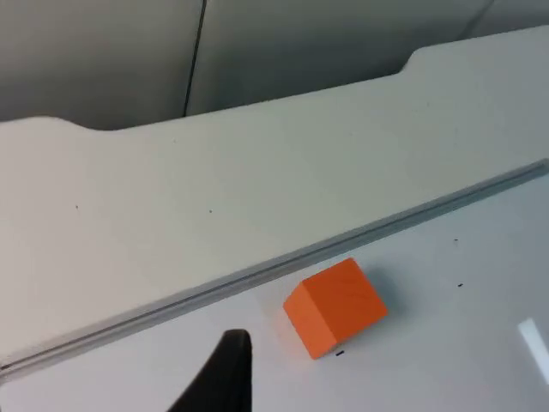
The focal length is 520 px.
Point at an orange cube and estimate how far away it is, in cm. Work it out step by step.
Pixel: (334, 307)
Edges: (295, 329), (369, 282)
Size in the image = sqrt((369 - 295)^2 + (329 - 282)^2) = 88 px
Actual size ≈ 6.9 cm
Distance from the camera = focal length * actual size / size in the image = 520 * 6.9 / 88 = 40.8 cm
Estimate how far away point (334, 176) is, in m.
0.52
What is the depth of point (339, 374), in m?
0.41
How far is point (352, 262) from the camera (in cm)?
40.2
